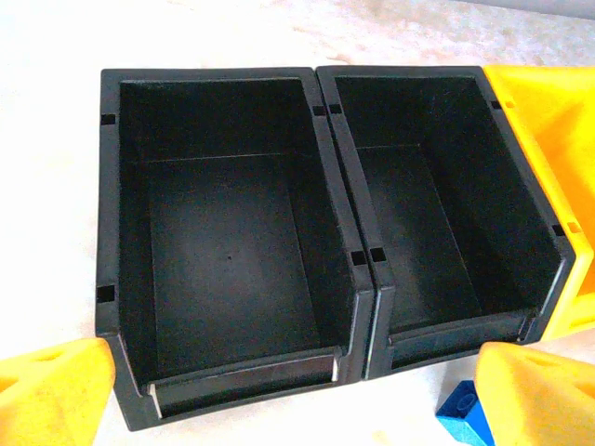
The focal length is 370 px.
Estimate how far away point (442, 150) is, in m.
0.283
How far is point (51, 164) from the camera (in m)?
0.253
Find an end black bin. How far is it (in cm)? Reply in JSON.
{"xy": [236, 290], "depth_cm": 23.7}
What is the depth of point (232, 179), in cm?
26.9
